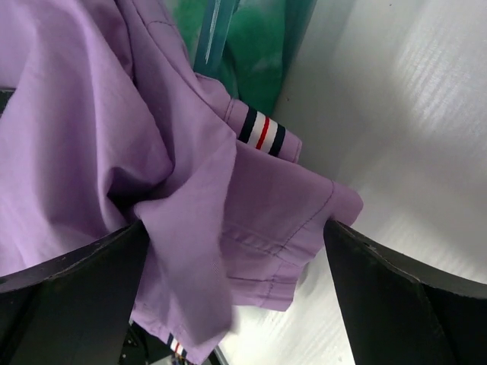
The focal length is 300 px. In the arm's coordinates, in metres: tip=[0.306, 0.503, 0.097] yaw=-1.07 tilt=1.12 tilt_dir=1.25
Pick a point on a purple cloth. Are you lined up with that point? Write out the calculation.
Purple cloth: at (110, 123)
Spot straight below the gripper: (236, 225)
Offset right in the picture ≈ -0.007 m
Offset up in the picture ≈ 0.048 m
Picture right, in the arm's axes = (cos(yaw), sin(yaw)) = (cos(-1.07), sin(-1.07)) = (0.480, -0.877)
Picture up, in the arm's axes = (-sin(yaw), cos(yaw)) = (0.877, 0.480)
Move = offset right × picture right + offset up × picture up = -0.007 × (0.480, -0.877) + 0.048 × (0.877, 0.480) = (0.039, 0.029) m
Target = tip + move = (0.306, 0.503) + (0.039, 0.029) = (0.345, 0.532) m
Length of the move = √(0.039² + 0.029²) = 0.049 m
Lined up (within 0.02 m)? 0.049 ≥ 0.02, so no
